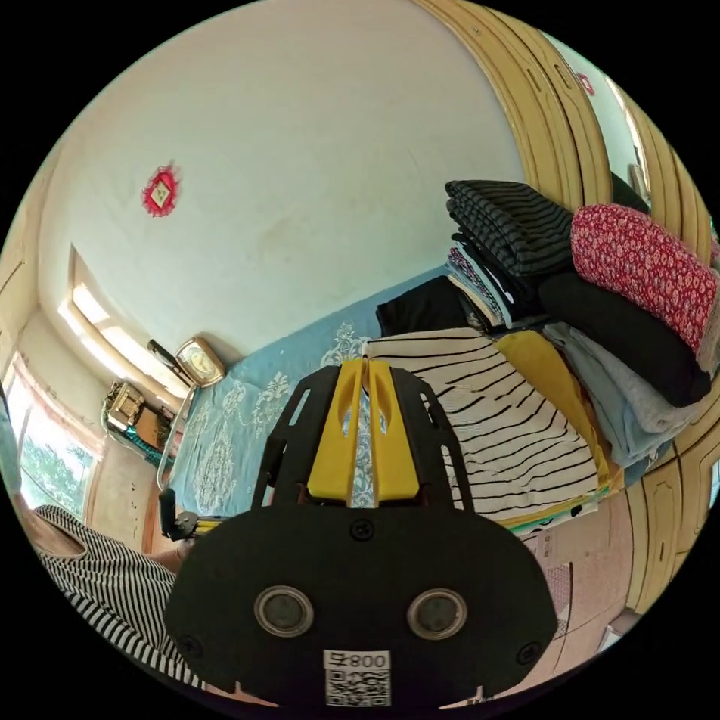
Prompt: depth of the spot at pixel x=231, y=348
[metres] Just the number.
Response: 1.371

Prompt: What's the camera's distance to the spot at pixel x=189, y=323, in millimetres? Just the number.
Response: 1204

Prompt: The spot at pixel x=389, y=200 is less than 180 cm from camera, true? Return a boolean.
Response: True

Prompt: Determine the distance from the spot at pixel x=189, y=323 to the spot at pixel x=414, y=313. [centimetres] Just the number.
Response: 146.7

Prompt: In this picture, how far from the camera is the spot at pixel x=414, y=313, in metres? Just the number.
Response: 0.791

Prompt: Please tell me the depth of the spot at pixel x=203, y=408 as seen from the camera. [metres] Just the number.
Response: 1.330

